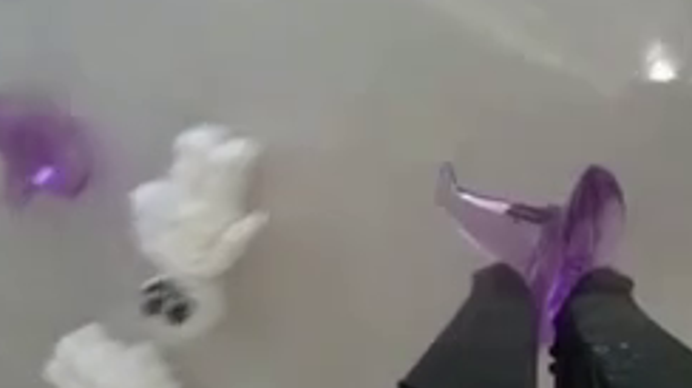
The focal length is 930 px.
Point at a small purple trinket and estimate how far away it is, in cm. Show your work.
Position in the image: (41, 140)
Opposite edges: (18, 92), (58, 195)
Size in pixels = √((58 - 18)² + (195 - 92)²) = 110 px
True size ≈ 2.0 cm
Depth = focal length × true size / size in pixels = 930 × 2.0 / 110 = 16.9 cm
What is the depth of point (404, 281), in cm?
14.8
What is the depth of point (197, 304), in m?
0.154
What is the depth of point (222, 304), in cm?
15.9
